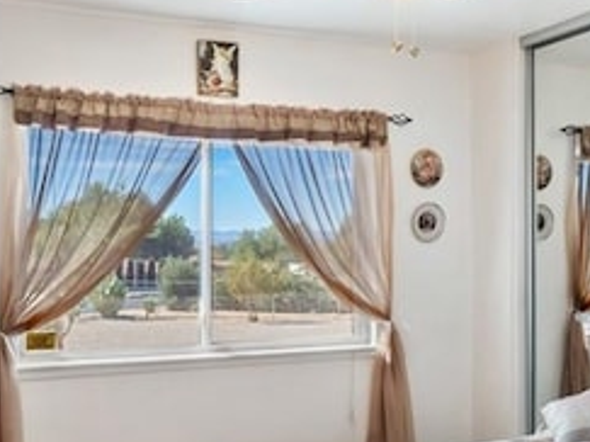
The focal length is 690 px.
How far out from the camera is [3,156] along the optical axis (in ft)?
9.70

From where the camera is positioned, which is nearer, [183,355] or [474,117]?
[183,355]

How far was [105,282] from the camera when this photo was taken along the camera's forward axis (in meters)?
3.23

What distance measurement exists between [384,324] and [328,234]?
590 mm

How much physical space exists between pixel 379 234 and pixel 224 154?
94 cm

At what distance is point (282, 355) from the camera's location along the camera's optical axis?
3.56 meters

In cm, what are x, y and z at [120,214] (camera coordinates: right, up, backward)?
(-84, 3, -318)

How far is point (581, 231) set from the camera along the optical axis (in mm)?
3626

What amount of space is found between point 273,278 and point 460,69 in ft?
5.38

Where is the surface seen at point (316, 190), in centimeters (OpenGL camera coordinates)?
(9, 15, -364)

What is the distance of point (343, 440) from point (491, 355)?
0.96 m

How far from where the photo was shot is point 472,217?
4.12m

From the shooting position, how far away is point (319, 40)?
370 cm

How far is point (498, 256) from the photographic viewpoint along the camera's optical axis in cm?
395

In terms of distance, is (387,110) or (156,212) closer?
(156,212)

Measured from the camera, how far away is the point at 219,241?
3520 mm

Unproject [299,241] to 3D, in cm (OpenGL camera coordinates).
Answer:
(1, -11, -356)

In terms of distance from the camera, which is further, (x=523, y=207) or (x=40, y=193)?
(x=523, y=207)

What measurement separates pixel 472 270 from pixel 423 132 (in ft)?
2.77

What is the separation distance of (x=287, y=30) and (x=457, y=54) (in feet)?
3.63

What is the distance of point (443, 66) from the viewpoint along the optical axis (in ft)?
13.4
